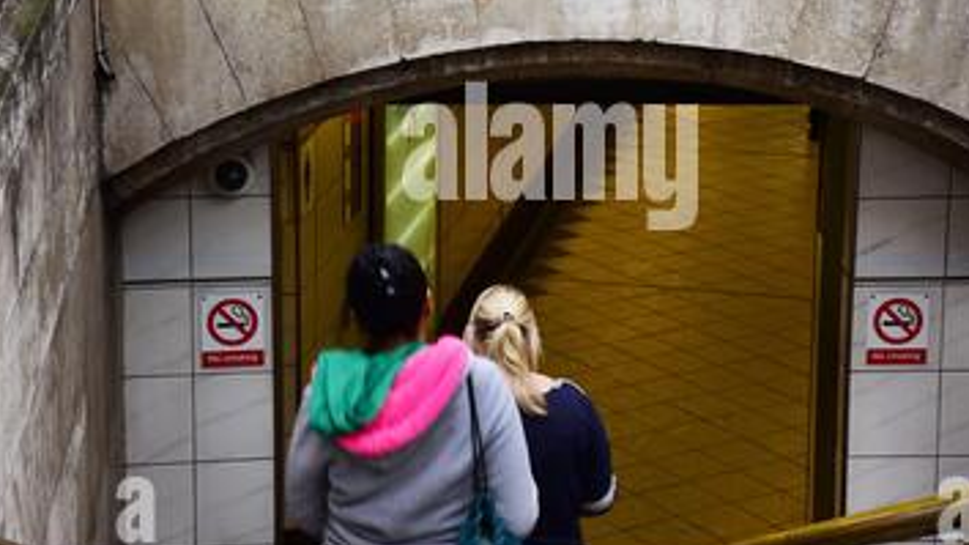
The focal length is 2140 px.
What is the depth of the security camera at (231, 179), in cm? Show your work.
Endpoints: (209, 177), (252, 176)
Physical span ≈ 14.0 cm
Span in pixels = √((252 - 209)² + (177 - 176)²) = 43 px
Distance = focal length × physical span / span in pixels = 2140 × 14.0 / 43 = 696.7 cm
